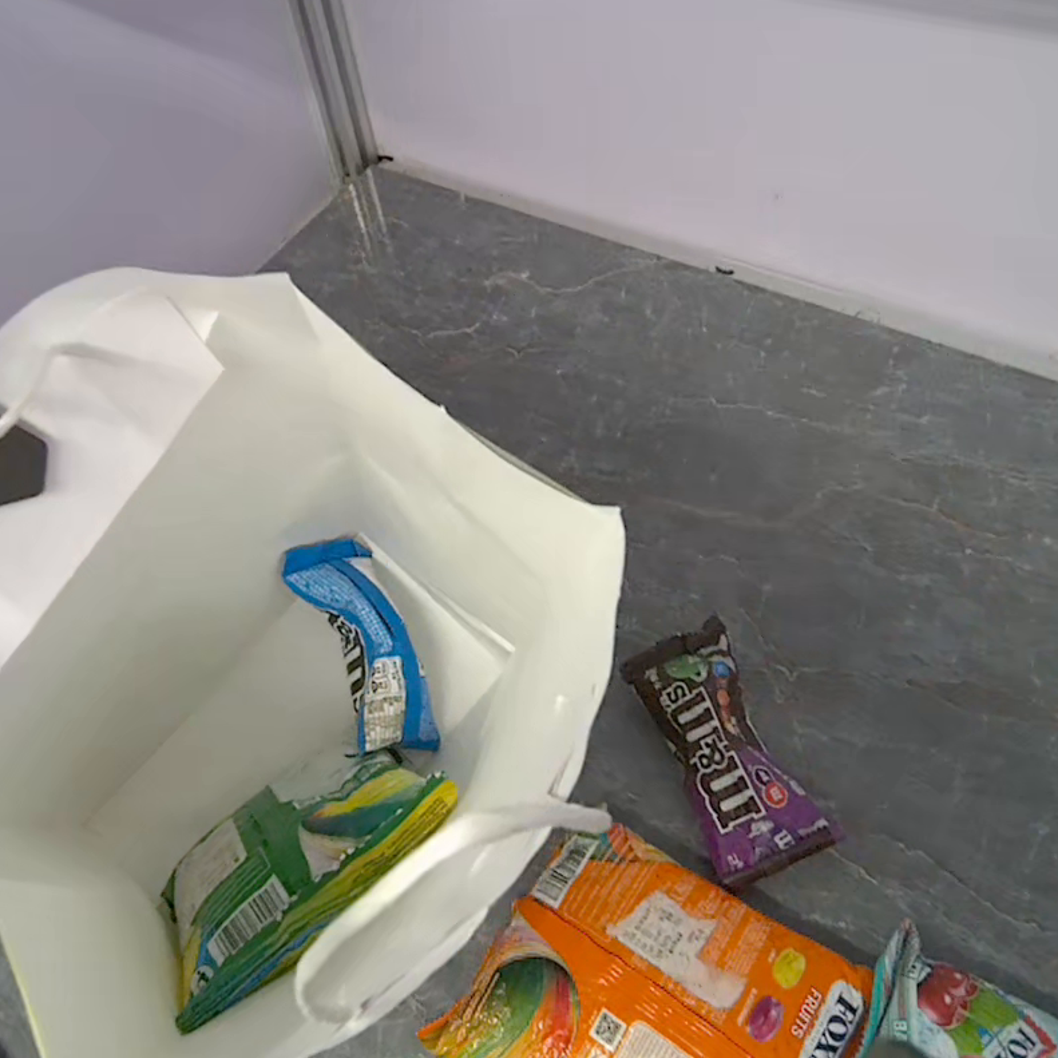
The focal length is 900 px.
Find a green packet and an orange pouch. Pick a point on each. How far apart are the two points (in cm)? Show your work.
Green packet: pixel (312, 839), depth ≈ 38.0 cm
Orange pouch: pixel (660, 1023), depth ≈ 36.7 cm
Gap across the image ≈ 15.8 cm
Depth gap = 38.0 - 36.7 = 1.3 cm
Total distance = √(gap across the image² + depth gap²) = √(15.8² + 1.3²) = 15.9 cm
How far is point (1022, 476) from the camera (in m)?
0.52
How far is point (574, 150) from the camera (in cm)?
70.1
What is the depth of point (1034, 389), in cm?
55.0
